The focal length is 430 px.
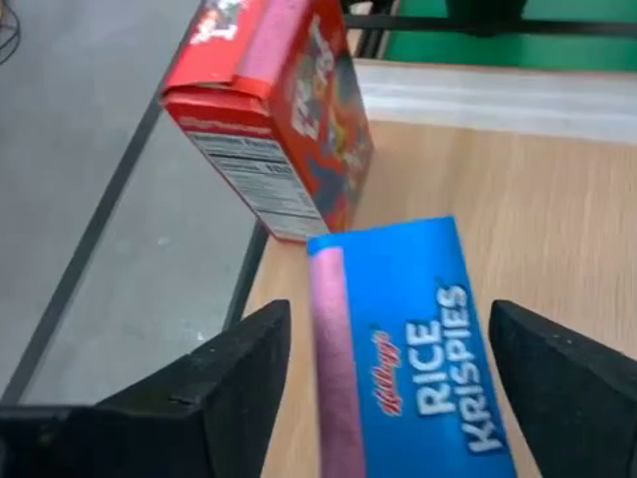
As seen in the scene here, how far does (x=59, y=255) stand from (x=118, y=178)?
0.338 metres

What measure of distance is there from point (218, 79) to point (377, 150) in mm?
140

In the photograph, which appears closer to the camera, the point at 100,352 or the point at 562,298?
the point at 562,298

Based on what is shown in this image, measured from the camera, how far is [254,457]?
0.081 m

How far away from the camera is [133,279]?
4.781 feet

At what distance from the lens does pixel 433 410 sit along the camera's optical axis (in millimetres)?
83

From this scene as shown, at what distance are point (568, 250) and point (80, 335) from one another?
60.46 inches

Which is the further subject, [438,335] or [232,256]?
[232,256]

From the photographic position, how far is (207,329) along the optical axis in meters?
1.317

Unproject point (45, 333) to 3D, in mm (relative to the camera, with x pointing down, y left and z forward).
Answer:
(310, 886, 1463)

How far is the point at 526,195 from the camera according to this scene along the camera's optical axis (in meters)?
0.225

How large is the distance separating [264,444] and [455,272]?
5.4cm

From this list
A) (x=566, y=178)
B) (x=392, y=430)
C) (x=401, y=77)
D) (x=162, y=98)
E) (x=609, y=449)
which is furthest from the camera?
(x=401, y=77)

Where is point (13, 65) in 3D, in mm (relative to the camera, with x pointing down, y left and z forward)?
(-800, 1401, 2094)

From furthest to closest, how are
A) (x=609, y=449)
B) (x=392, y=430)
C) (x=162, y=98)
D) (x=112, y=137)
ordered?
(x=112, y=137) > (x=162, y=98) > (x=392, y=430) > (x=609, y=449)

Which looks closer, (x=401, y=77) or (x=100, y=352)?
(x=401, y=77)

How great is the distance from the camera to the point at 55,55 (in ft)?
6.734

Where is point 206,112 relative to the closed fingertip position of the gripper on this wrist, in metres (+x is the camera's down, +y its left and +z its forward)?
(-0.061, 0.055, 0.036)

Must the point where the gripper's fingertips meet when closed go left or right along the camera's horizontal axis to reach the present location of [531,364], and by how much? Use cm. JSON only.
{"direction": "right", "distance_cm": 2.4}

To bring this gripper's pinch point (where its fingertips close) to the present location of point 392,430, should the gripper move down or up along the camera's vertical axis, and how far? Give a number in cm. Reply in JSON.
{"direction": "down", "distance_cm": 1.7}

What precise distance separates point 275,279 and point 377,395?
0.527 ft

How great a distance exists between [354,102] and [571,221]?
0.127 metres

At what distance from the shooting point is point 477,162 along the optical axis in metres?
0.240

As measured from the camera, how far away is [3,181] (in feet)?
5.906

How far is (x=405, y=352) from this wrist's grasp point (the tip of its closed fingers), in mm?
20

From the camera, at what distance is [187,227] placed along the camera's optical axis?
1.483 meters

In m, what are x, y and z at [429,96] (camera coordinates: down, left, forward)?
(-0.089, -0.070, 0.265)
